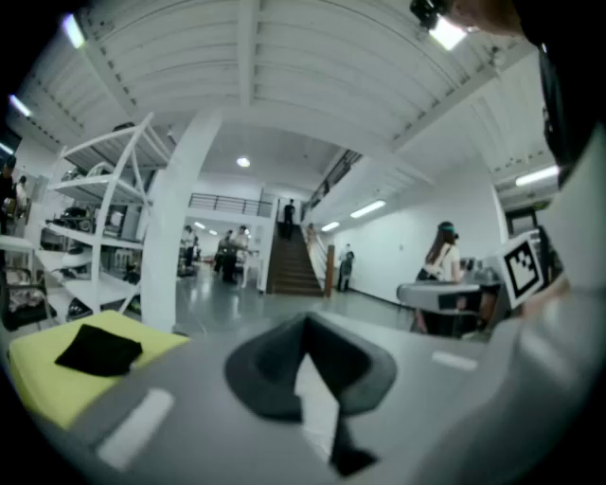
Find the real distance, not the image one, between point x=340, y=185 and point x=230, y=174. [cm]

Looks like 593.6 cm.

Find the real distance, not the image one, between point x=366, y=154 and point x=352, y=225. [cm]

Looks like 334.2 cm.

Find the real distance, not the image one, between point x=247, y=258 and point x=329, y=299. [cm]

Looks like 210.6 cm.

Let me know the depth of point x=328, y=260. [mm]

Depth: 3305 mm.

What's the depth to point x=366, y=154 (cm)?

Roughly 178.2 cm from the viewpoint.

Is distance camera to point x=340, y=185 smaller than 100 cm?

Nope

